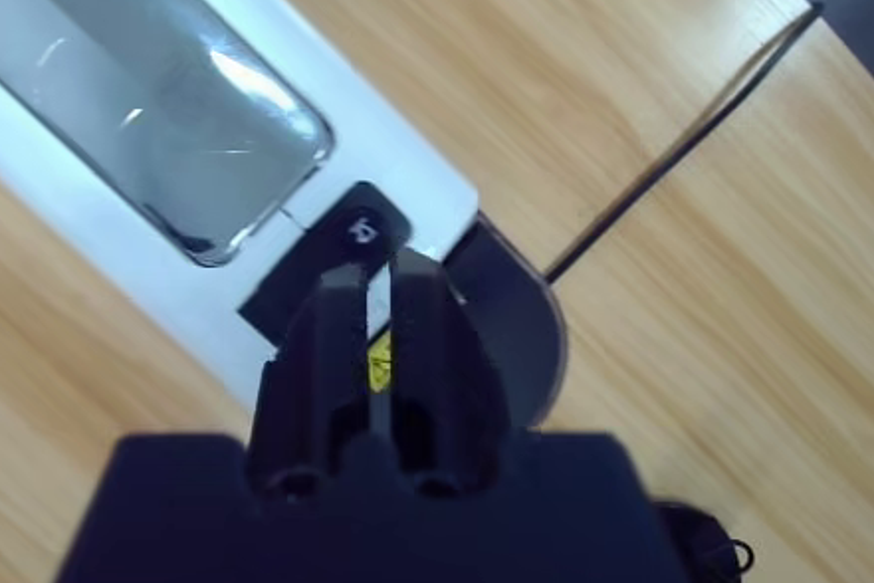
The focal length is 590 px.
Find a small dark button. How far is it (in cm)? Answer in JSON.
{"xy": [361, 229], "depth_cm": 15.0}
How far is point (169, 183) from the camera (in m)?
0.15
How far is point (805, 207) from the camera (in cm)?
39.5
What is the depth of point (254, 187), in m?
0.15
